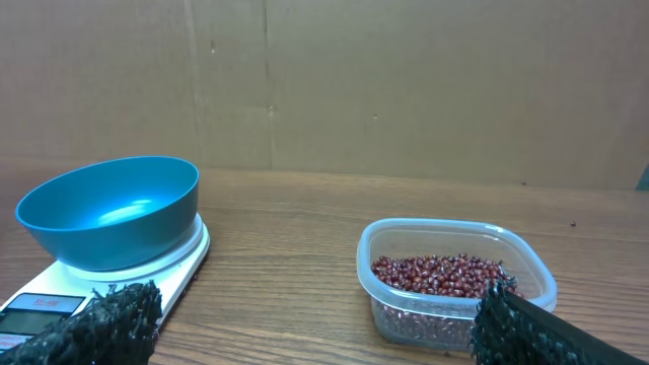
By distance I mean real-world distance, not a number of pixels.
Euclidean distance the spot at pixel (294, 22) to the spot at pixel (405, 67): 19.7 cm
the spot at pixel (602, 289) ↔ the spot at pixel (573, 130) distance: 30.6 cm
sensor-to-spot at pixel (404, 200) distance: 53.8 cm
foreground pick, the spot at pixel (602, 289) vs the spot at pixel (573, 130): the spot at pixel (602, 289)
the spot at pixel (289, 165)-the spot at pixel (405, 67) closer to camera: the spot at pixel (405, 67)
